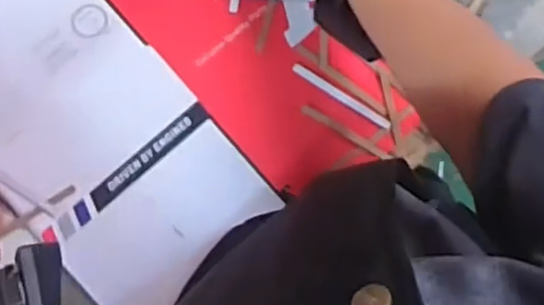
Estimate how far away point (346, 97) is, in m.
0.591
